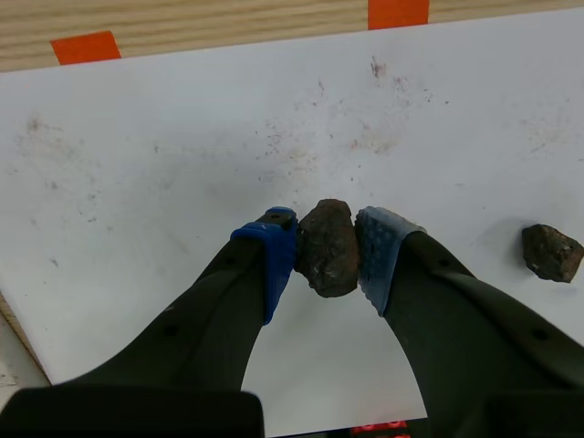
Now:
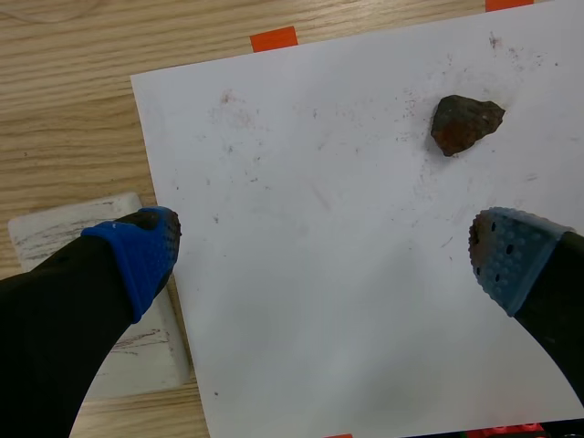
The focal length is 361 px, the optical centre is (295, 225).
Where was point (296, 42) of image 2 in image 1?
[118, 54]
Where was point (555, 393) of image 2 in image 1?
[417, 399]
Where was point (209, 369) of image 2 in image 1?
hidden
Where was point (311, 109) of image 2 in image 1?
[150, 142]
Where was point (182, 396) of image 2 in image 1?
hidden
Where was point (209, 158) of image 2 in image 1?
[29, 195]
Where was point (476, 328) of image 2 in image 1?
[348, 354]
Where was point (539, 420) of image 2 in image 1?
[402, 417]
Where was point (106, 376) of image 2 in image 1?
out of view
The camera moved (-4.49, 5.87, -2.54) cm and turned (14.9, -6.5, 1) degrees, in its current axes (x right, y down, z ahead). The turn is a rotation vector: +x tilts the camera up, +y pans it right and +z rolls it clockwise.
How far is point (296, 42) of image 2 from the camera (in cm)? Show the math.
Match in image 1: (118, 54)
Lens distortion: small
Without the rotation = (118, 54) rotated by (-14.9, 6.5, -1) degrees = (176, 166)
Disparity in y = 166 - 42 = 124 px
Pixels from centre = 166 - 225 = -59 px
Depth = (focal length * move down - pixels from centre * move ahead) / disparity = (361 * 5.87 - (-59) * (-2.54)) / 124 = (2119.07 - 149.86) / 124 = 1969.21 / 124 = 15.9 cm
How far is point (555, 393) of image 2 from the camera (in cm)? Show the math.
Match in image 1: (417, 399)
Lens distortion: small
Without the rotation = (417, 399) rotated by (-14.9, 6.5, -1) degrees = (499, 546)
Disparity in y = 546 - 393 = 153 px
Pixels from centre = 546 - 225 = 321 px
Depth = (focal length * move down - pixels from centre * move ahead) / disparity = (361 * 5.87 - 321 * (-2.54)) / 153 = (2119.07 - (-815.34)) / 153 = 2934.41 / 153 = 19.2 cm
